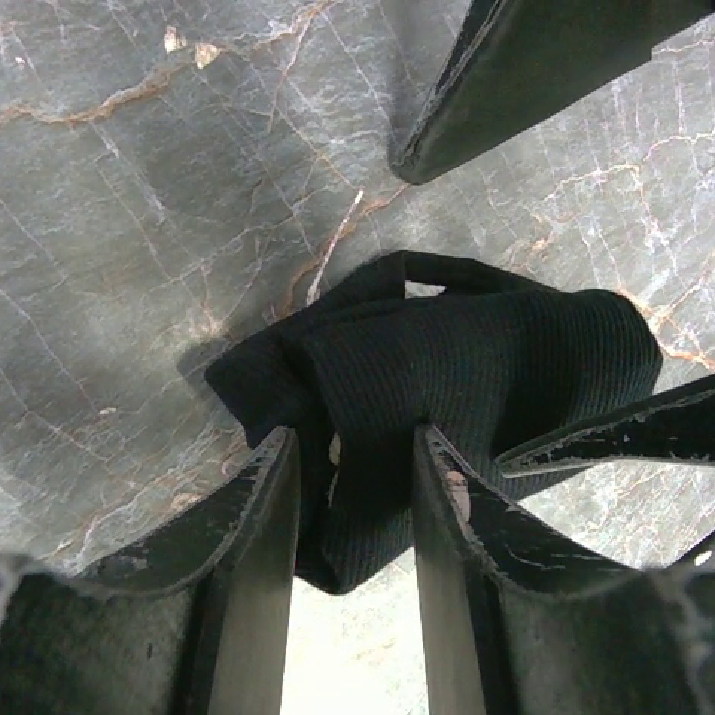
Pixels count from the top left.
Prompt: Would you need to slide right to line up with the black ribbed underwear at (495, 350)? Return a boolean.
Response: True

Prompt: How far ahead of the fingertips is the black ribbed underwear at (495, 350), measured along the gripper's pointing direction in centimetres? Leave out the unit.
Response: 1.2

